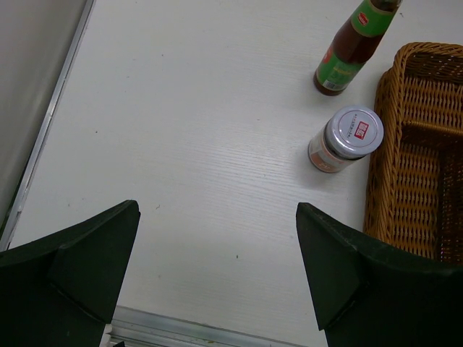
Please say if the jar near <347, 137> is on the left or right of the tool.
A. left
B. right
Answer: B.
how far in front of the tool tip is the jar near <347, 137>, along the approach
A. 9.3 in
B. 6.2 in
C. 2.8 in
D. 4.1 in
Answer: B.
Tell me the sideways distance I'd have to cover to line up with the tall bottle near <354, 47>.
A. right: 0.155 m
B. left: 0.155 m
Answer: A.
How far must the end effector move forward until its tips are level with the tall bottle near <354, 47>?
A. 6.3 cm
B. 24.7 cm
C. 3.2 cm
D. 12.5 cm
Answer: B.
